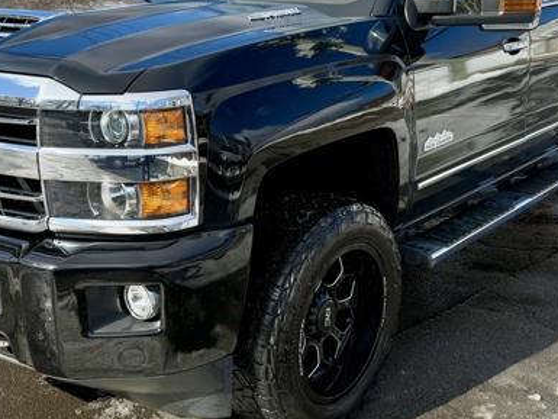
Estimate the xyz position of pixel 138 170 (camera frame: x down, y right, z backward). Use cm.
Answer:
(-11, -38, -214)

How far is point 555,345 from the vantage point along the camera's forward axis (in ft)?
11.9

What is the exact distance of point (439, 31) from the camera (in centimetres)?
323

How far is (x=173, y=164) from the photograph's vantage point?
2.17m

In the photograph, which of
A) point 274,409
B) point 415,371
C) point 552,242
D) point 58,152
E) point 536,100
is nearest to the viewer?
point 58,152

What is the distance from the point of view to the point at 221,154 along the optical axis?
7.39 ft

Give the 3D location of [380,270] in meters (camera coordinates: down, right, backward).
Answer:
(0.23, 0.38, -2.99)

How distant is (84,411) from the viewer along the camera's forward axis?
119 inches

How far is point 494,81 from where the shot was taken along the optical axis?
3.62 meters

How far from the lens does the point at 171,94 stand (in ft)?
7.08

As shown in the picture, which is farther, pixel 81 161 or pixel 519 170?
pixel 519 170

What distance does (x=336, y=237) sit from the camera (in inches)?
105

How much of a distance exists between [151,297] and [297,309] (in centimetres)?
55

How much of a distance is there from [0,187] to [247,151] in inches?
28.5

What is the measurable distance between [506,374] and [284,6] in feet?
5.77

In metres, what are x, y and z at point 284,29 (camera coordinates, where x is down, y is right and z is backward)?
(-0.61, 0.02, -2.66)

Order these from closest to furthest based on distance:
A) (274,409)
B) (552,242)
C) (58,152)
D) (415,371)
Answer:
(58,152) → (274,409) → (415,371) → (552,242)

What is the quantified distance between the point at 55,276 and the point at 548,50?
2.97m

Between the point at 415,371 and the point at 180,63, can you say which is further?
the point at 415,371

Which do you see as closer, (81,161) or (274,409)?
(81,161)

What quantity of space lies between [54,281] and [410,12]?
1.77 m

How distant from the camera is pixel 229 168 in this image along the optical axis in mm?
2276

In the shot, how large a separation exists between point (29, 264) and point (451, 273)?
282cm
